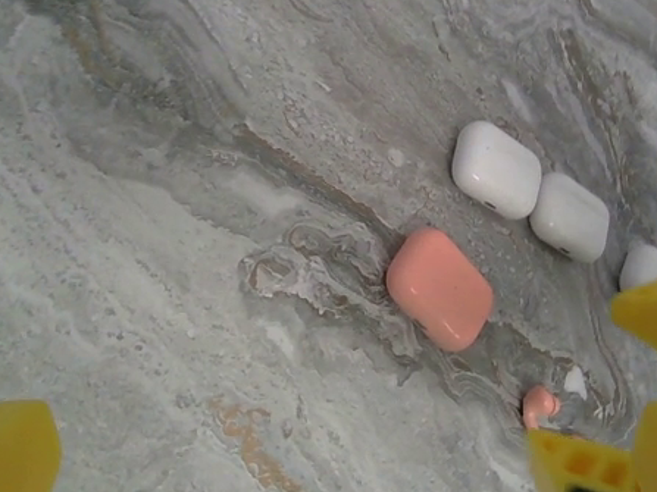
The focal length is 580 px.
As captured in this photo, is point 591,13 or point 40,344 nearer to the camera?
point 40,344

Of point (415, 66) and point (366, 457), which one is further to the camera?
point (415, 66)

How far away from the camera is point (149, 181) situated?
0.24 meters

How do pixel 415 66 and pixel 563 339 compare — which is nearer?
pixel 415 66

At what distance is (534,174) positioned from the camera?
13.09 inches

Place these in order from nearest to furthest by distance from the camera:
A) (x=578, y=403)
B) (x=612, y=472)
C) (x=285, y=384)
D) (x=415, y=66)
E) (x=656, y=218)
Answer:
(x=612, y=472) < (x=285, y=384) < (x=415, y=66) < (x=578, y=403) < (x=656, y=218)

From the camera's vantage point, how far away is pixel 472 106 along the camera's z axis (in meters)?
0.34

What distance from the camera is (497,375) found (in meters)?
0.32

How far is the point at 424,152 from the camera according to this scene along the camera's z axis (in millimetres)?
316

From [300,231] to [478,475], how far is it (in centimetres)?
15.8

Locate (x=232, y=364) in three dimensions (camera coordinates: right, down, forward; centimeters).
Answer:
(-4.0, 4.9, 24.3)

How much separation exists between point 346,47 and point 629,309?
190 millimetres

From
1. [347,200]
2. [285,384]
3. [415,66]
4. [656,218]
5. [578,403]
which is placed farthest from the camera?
[656,218]

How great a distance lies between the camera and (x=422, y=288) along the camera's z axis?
10.88 inches

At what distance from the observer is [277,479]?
24.6cm

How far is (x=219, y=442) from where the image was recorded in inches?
9.28

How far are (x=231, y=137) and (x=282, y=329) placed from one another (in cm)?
8.9

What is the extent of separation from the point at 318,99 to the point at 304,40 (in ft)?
0.10

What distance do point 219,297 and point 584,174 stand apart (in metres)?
0.28

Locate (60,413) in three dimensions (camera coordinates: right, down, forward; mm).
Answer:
(-95, 59, 208)

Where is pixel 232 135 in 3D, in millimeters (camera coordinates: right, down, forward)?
(-43, -50, 258)

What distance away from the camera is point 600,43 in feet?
1.41

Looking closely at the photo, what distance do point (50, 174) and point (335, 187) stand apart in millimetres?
127
